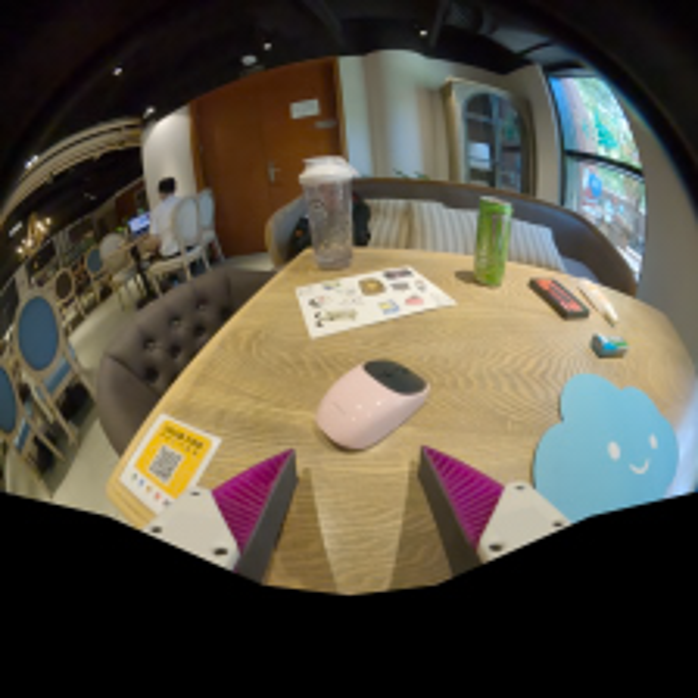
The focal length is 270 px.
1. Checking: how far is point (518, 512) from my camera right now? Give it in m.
0.072 m.
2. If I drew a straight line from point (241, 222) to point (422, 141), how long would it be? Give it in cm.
236.1 cm.
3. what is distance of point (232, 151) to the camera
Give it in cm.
242.9 cm.
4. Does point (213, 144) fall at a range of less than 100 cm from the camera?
No.
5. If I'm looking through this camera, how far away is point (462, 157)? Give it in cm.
182.2 cm.
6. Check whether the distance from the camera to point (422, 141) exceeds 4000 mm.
No.
